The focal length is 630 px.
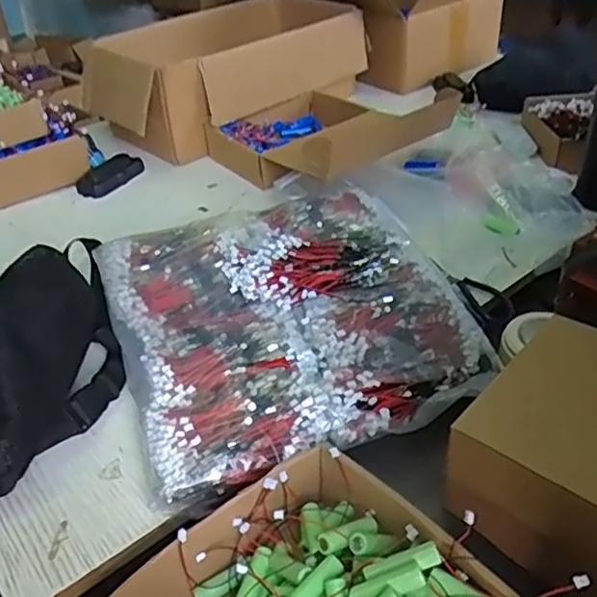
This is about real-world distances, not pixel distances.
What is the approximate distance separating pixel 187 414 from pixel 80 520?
11.1 cm

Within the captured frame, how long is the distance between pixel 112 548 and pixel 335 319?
0.26m

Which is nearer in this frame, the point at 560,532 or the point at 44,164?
the point at 560,532

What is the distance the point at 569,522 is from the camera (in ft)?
1.33

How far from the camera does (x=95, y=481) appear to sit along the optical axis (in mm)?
505

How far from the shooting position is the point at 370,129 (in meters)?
0.75

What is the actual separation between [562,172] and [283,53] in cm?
45.3

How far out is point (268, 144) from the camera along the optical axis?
0.91 meters

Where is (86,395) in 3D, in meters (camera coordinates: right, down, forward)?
(-0.185, 0.084, 0.550)

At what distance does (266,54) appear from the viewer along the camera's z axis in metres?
0.96

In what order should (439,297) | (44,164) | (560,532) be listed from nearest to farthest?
(560,532) → (439,297) → (44,164)

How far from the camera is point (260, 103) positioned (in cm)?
101.0

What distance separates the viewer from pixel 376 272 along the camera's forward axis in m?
0.62

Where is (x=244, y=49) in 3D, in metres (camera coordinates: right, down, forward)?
(-0.080, -0.366, 0.929)

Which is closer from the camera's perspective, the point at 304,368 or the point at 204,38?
the point at 304,368

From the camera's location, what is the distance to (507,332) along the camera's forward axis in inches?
24.68

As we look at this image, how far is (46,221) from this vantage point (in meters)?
0.89

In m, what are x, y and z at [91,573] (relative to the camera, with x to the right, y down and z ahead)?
(-0.146, 0.195, 0.447)

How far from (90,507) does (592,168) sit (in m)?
0.69

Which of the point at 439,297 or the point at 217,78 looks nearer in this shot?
the point at 439,297

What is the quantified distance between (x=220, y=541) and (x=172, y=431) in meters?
0.09

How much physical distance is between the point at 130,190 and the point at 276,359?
1.681 ft

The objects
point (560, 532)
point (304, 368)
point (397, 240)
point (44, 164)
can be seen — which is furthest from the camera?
point (44, 164)
